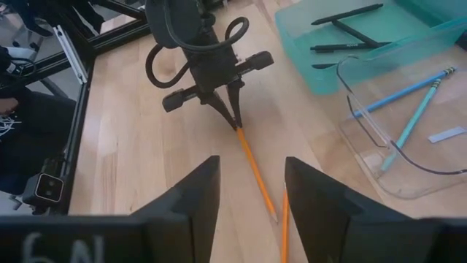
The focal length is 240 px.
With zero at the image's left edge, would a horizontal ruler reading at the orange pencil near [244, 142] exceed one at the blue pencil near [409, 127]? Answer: no
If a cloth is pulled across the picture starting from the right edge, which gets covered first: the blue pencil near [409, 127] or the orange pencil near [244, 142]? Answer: the blue pencil
